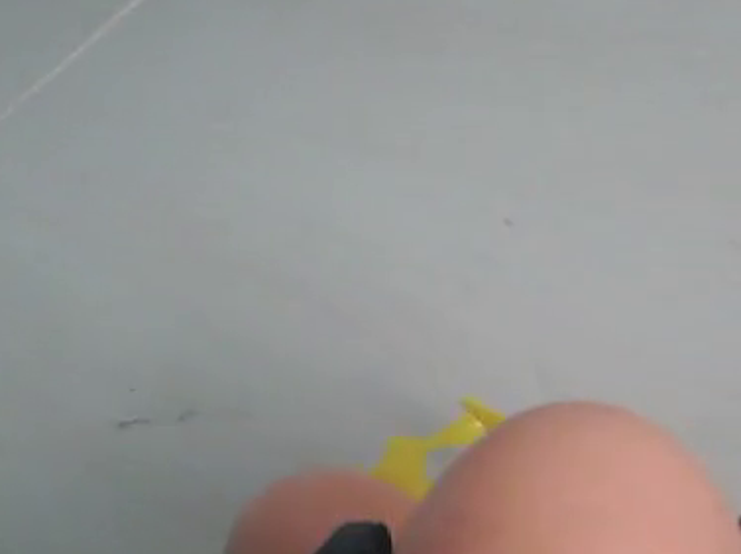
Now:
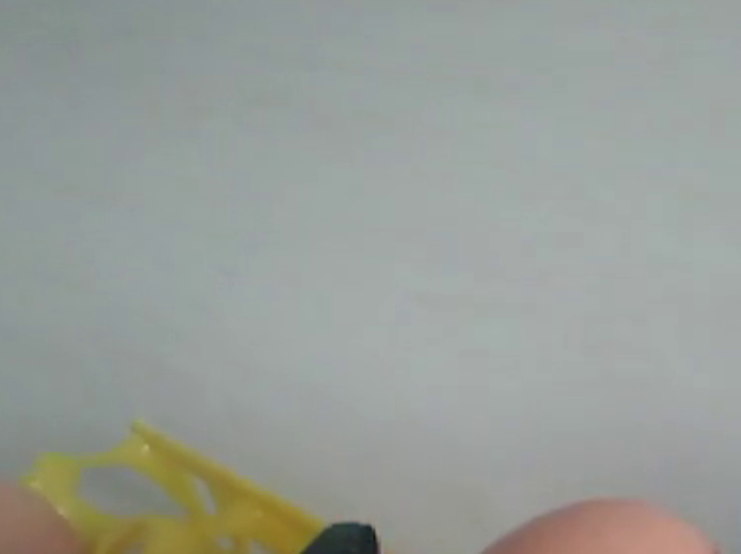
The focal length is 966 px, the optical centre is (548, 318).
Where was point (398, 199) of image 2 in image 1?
[683, 129]
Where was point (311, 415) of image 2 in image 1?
[633, 377]
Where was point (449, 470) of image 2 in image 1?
out of view
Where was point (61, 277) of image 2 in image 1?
[342, 234]
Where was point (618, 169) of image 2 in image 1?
out of view
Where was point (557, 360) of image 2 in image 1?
out of view
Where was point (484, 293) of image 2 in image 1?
out of view
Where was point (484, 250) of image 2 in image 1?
out of view
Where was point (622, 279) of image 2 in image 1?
out of view
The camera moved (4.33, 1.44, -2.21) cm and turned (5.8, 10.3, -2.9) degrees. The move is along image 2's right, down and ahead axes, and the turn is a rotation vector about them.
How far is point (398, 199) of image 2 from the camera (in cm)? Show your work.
Match in image 1: (683, 129)
Lens distortion: small
With the camera's turn undone = (683, 129) rotated by (-5.8, -10.3, 2.9) degrees = (514, 233)
Parallax in x = 514 - 398 = 116 px
Pixels from centre = 514 - 548 = -34 px
Depth = (focal length * move right - pixels from centre * move ahead) / parallax = (966 * 4.33 - (-34) * (-2.21)) / 116 = (4182.78 - 75.14) / 116 = 4107.64 / 116 = 35.4 cm
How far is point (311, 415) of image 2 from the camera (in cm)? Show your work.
Match in image 1: (633, 377)
Lens distortion: small
With the camera's turn undone = (633, 377) rotated by (-5.8, -10.3, 2.9) degrees = (453, 476)
Parallax in x = 453 - 311 = 142 px
Pixels from centre = 453 - 548 = -95 px
Depth = (focal length * move right - pixels from centre * move ahead) / parallax = (966 * 4.33 - (-95) * (-2.21)) / 142 = (4182.78 - 209.95) / 142 = 3972.83 / 142 = 28.0 cm
